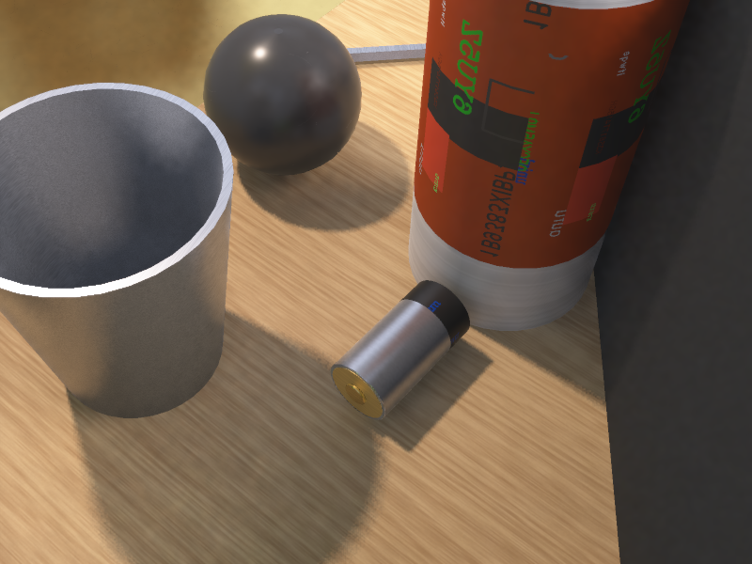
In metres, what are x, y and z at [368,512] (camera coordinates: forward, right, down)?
(0.308, -0.003, 0.079)

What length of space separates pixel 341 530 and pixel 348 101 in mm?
169

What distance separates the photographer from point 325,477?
0.32 m

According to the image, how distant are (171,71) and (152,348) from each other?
5.057 feet

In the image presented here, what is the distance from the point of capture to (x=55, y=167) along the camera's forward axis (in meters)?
0.31

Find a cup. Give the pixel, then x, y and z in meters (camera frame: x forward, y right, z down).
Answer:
(108, 221), at (0.334, -0.099, -0.022)

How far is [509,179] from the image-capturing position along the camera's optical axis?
0.29 metres

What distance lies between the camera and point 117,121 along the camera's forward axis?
1.001 feet

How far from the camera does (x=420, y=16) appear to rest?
0.47 meters

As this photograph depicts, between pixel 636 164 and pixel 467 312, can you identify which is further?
pixel 467 312

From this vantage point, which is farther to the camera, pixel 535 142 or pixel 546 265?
pixel 546 265

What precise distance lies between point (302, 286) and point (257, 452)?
0.245ft

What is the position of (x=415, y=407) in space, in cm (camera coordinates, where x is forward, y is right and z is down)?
(33.3, 1.5, 4.6)

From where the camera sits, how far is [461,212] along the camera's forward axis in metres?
0.31

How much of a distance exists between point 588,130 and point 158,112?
0.14 m

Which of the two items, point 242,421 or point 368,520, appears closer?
point 368,520

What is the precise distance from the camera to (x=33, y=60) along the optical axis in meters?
1.74

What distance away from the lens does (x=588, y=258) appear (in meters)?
0.34
